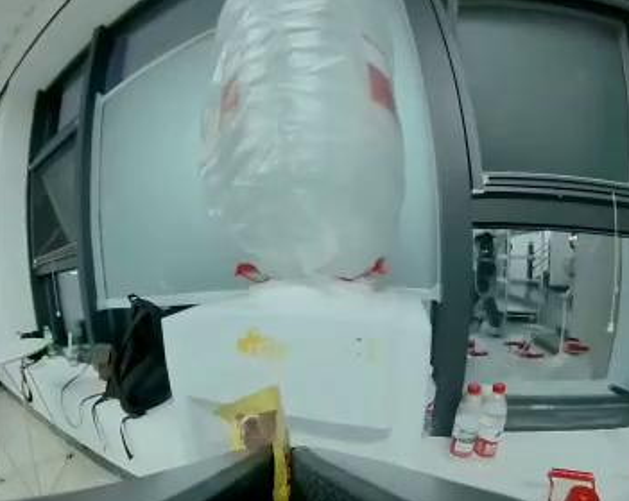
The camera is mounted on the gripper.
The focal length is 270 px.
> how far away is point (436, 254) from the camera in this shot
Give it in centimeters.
80.6 centimeters
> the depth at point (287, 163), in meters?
0.275 meters
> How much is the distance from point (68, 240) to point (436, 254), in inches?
78.9 inches
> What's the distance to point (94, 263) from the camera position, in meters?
1.245 meters
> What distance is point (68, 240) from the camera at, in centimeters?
135.3 centimeters
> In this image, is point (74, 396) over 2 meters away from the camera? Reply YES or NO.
NO
